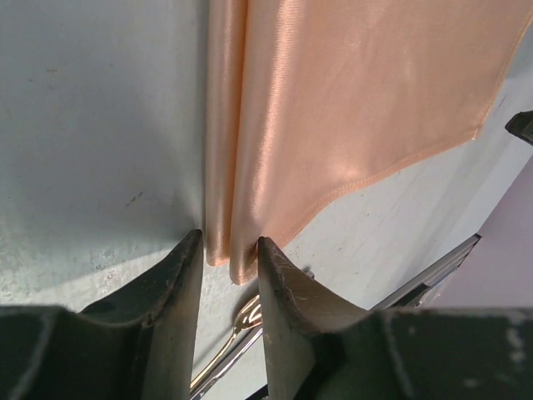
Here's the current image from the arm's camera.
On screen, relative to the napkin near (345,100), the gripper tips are lower.
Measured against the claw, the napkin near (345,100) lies right.
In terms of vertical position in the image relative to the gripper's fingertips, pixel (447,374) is further down.
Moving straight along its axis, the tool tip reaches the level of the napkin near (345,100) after 5.8 cm.
